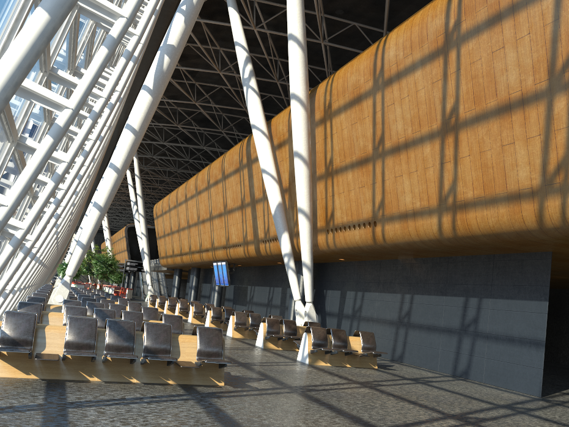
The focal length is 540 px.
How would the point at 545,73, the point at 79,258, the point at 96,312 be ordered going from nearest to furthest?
the point at 545,73 → the point at 96,312 → the point at 79,258

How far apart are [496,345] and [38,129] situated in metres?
10.5

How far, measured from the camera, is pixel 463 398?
947 cm

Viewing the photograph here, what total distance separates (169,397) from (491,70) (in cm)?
808

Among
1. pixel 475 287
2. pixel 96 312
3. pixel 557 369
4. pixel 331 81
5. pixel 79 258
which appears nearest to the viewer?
pixel 96 312

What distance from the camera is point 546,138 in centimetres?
919

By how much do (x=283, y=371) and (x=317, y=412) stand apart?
3783mm

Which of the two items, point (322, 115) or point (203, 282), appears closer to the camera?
point (322, 115)

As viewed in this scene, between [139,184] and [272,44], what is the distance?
18.3m

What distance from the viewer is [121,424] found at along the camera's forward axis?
208 inches

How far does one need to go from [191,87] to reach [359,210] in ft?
104

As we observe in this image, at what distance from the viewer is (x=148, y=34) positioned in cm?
1136

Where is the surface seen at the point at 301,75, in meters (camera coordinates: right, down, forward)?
(0.51, -4.04, 16.36)

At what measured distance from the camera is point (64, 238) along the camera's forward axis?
27810mm

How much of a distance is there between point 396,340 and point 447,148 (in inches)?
258

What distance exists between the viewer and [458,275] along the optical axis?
44.8ft

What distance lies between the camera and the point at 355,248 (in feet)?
51.0

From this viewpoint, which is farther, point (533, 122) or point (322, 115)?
point (322, 115)

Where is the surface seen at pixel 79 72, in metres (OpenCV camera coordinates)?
(-3.96, -2.70, 10.79)

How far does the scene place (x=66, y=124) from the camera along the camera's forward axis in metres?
5.40

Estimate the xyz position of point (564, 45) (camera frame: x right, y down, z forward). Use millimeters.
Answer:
(4443, -2650, 8803)

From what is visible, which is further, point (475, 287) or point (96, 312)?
point (475, 287)

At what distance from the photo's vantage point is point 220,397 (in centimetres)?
719
